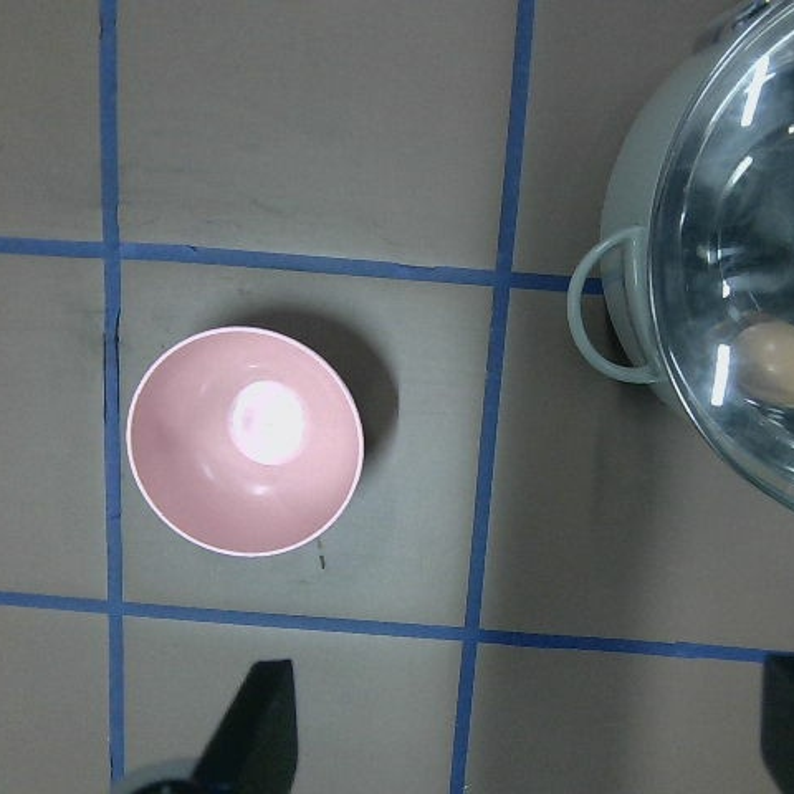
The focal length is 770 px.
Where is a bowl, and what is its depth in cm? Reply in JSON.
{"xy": [243, 422], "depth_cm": 47.9}
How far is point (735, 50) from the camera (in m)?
0.324
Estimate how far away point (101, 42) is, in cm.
44.4
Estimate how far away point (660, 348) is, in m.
0.349
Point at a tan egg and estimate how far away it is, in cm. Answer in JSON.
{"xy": [783, 364], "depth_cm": 40.0}
